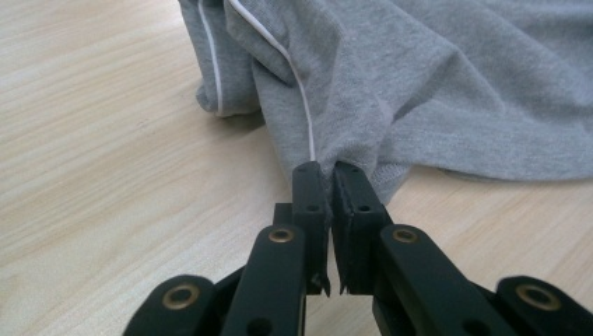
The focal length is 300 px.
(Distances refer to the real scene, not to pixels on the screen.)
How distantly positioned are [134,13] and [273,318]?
243 mm

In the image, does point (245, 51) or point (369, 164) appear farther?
point (245, 51)

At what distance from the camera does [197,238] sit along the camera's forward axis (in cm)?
15.0

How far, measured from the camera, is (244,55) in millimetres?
156

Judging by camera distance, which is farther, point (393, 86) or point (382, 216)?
point (393, 86)

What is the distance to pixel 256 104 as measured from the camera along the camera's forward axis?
0.559 ft

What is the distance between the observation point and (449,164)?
0.164 meters

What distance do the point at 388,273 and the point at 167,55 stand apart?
0.649ft

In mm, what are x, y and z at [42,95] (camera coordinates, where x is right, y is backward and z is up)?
(-153, -181, 44)

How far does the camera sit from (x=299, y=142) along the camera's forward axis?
135mm

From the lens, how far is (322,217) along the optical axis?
78 millimetres

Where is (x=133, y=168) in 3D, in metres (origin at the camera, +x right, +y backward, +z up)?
(-0.089, -0.164, 0.000)

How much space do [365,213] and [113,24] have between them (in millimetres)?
227

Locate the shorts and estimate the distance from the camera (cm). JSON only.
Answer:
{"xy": [432, 90], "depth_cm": 17.3}

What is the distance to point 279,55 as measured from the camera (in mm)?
144

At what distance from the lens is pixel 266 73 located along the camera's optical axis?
15.5cm

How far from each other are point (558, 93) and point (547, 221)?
77 millimetres
